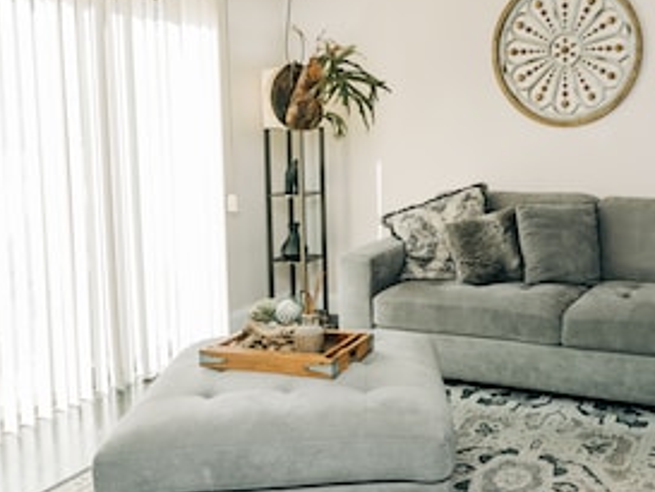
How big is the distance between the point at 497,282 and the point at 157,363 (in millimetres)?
1886

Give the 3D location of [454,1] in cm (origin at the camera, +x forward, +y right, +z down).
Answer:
(456, 77, -148)

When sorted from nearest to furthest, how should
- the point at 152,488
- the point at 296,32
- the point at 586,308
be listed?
the point at 152,488, the point at 586,308, the point at 296,32

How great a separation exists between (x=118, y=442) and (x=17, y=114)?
184 cm

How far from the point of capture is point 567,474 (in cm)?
285

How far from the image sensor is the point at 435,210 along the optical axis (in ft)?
14.1

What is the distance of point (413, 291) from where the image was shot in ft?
13.0

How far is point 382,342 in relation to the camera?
2971mm

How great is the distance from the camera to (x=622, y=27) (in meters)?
4.02

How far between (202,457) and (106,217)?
2041 mm

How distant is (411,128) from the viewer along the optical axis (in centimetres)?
484

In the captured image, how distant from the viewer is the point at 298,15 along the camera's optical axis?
517 cm

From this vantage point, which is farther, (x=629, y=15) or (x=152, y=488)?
(x=629, y=15)

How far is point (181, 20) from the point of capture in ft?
14.4

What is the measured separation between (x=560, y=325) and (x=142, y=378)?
7.23ft

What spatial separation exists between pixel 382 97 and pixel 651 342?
241 cm

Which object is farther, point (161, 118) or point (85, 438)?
point (161, 118)

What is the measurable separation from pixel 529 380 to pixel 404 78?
213 centimetres

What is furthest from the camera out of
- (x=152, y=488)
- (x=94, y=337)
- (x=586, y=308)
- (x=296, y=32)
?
(x=296, y=32)

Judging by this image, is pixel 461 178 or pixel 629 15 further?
pixel 461 178

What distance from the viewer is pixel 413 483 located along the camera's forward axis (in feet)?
7.53

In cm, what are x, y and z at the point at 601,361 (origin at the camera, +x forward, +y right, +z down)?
(340, 123, 52)

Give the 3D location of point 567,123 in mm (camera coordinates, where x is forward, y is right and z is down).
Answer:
(4292, 1382, -703)
